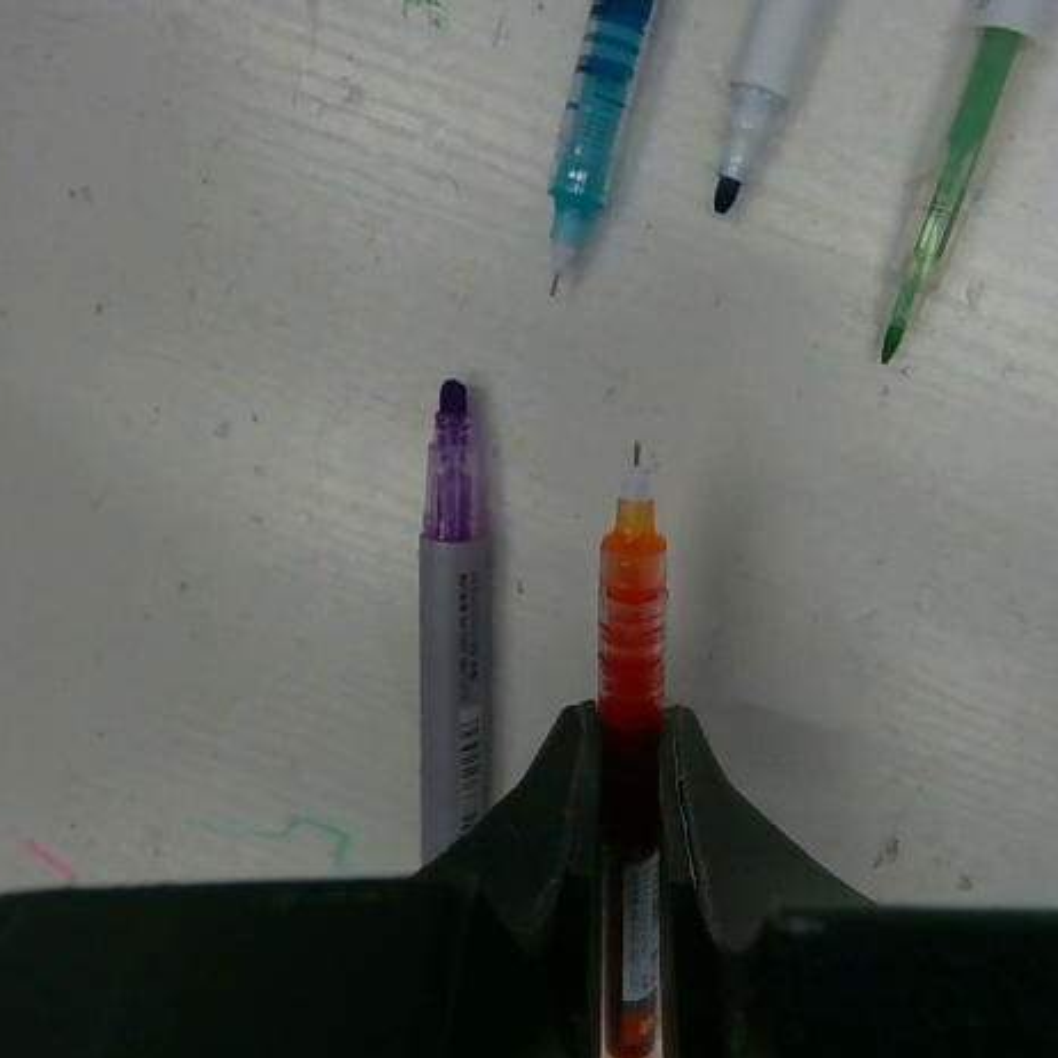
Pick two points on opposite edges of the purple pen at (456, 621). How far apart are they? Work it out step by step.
Actual size: about 1.2 cm
Opposite edges: (420, 621), (488, 621)
Apparent size = 488 - 420 = 68 px
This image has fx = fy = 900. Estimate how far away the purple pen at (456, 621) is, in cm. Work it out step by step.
Distance from the camera = focal length * actual size / apparent size = 900 * 1.2 / 68 = 15.9 cm
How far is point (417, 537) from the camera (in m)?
0.16
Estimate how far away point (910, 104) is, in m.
0.13
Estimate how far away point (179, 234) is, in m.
0.15
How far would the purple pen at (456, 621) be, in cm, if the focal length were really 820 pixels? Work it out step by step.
Distance from the camera = focal length * actual size / apparent size = 820 * 1.2 / 68 = 14.5 cm
